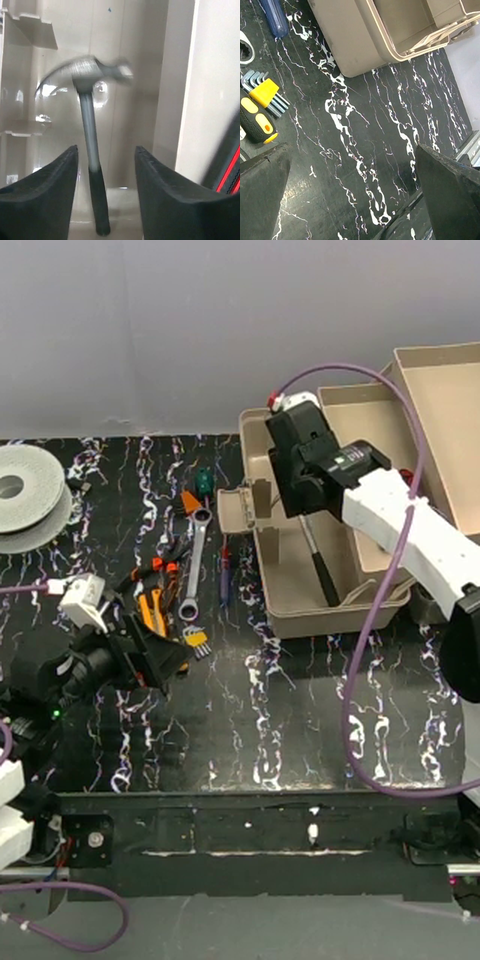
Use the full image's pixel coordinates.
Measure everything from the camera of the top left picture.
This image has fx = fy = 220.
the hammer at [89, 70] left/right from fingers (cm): 1.6 left
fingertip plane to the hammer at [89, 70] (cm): 9.0
